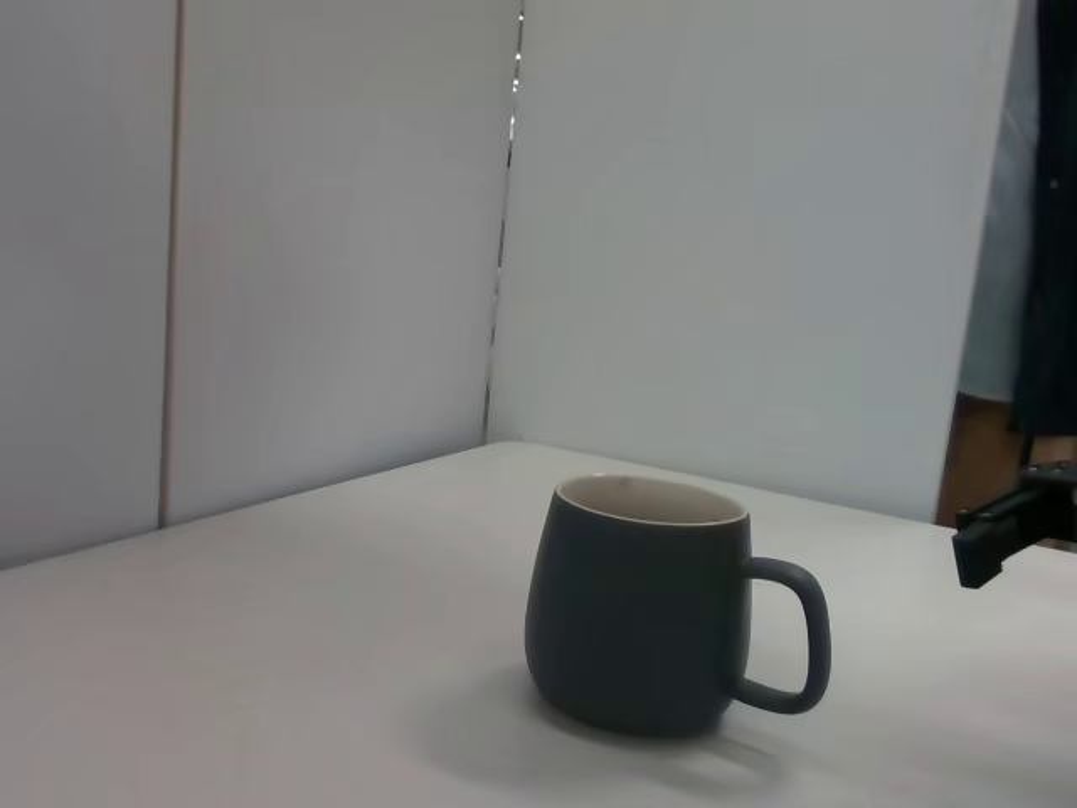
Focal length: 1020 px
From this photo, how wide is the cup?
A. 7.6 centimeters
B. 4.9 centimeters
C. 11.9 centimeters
C. 11.9 centimeters
